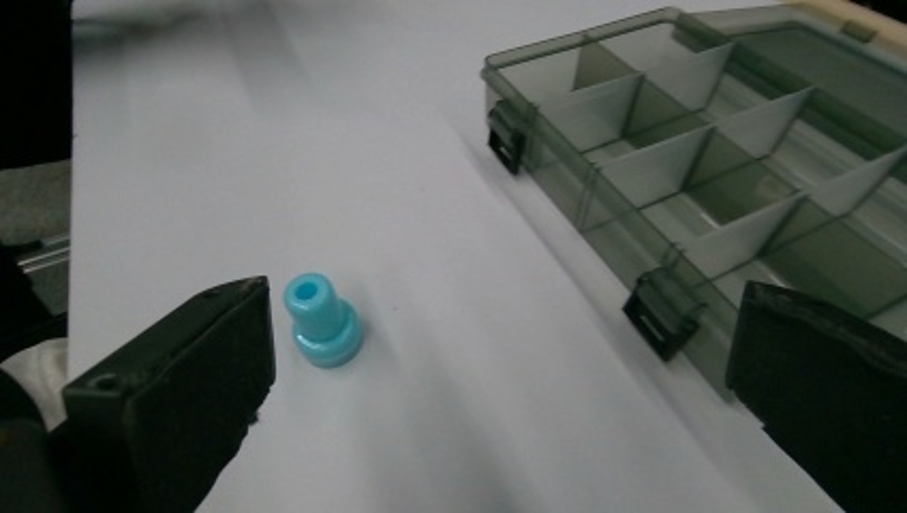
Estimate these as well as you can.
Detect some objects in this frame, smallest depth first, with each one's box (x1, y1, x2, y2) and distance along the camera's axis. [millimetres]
- blue plastic plug: [285, 274, 362, 368]; 171 mm
- clear plastic compartment box: [483, 6, 907, 395]; 216 mm

